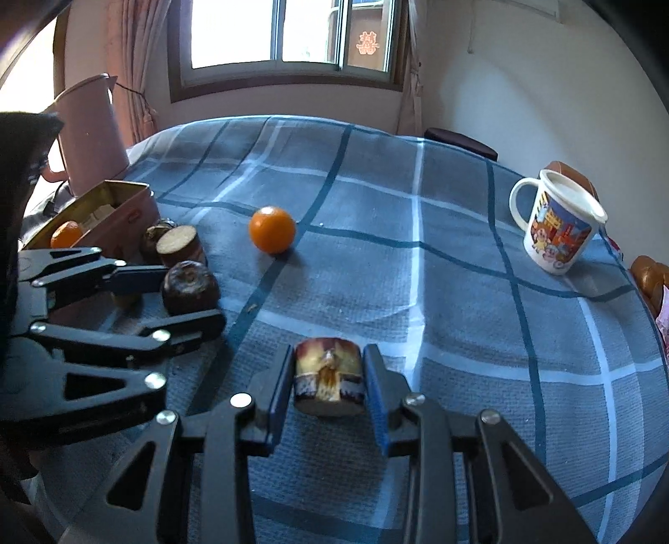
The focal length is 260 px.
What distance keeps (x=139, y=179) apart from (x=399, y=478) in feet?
1.57

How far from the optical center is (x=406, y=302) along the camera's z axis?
0.17 meters

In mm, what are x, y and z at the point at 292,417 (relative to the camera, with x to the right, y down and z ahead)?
(-17, 65, 114)

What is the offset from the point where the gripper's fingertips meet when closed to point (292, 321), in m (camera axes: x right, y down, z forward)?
(-0.022, -0.015, 0.026)

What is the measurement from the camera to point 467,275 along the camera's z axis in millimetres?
194

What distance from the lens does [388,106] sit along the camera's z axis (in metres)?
1.73

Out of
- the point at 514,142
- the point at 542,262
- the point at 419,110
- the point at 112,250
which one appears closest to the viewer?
the point at 112,250

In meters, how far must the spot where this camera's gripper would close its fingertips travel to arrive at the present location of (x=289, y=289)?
0.06

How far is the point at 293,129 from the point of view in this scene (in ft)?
1.04

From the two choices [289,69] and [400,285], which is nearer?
[400,285]

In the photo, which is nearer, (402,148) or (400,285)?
(400,285)

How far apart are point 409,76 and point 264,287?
2.42m

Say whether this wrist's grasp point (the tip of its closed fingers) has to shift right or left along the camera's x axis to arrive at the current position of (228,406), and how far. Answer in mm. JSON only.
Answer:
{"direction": "left", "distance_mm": 33}

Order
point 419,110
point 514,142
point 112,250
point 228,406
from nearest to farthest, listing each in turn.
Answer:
1. point 228,406
2. point 112,250
3. point 514,142
4. point 419,110

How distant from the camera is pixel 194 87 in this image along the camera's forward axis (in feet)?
2.57

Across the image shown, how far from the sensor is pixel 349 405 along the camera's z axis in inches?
3.84

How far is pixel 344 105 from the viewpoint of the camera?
4.767 ft

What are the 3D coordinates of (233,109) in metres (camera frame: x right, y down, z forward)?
(-0.471, -0.888, 0.999)

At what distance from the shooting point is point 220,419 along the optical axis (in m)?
0.07

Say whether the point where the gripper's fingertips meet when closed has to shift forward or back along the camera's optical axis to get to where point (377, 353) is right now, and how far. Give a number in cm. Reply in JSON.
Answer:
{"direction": "back", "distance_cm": 2.1}

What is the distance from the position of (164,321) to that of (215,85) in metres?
1.30

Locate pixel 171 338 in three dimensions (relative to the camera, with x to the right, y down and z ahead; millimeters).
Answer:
(-74, 25, 105)

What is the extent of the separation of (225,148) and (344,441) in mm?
391

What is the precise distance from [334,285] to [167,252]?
0.12 metres

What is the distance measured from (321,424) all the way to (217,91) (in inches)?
53.46

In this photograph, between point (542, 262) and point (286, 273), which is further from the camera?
point (542, 262)

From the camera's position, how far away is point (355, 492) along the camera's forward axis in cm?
8.9
